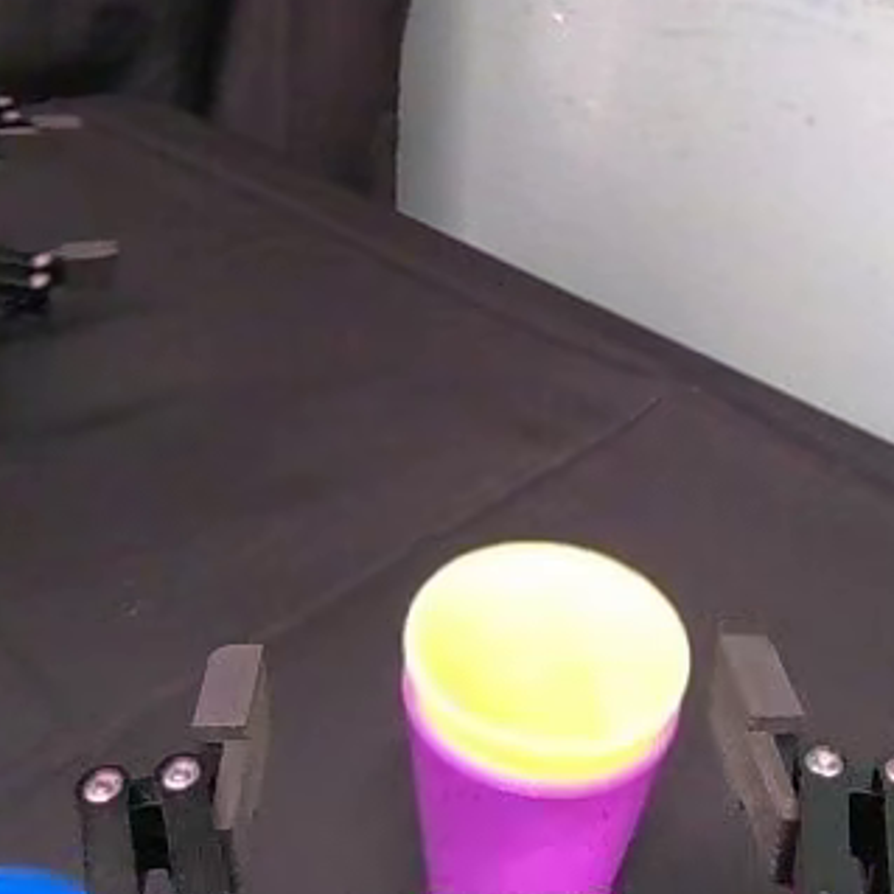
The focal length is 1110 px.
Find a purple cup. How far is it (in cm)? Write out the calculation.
Pixel: (500, 839)
Endpoints: (415, 790), (637, 825)
Apparent span = √((637 - 415)² + (825 - 790)²) = 225 px
Real span ≈ 5.1 cm
Depth = focal length · real span / apparent span = 1110 · 5.1 / 225 = 25.2 cm
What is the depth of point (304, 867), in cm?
29.8
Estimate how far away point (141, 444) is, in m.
0.47
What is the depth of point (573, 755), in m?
0.22
